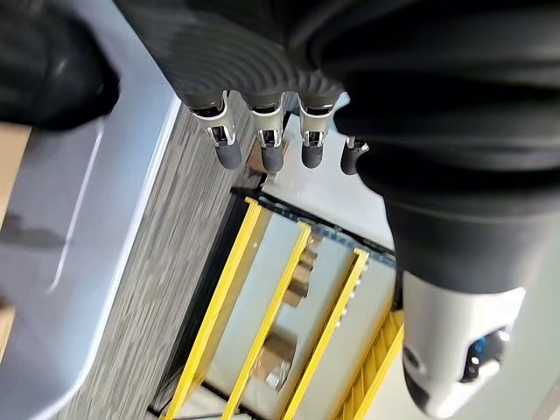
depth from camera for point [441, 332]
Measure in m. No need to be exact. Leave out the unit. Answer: 0.06
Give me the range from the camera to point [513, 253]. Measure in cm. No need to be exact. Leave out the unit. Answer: 5
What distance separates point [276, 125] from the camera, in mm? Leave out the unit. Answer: 155
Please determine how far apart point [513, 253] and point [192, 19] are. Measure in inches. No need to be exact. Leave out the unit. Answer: 3
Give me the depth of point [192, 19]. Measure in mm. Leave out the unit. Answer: 62
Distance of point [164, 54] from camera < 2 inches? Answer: Nope.
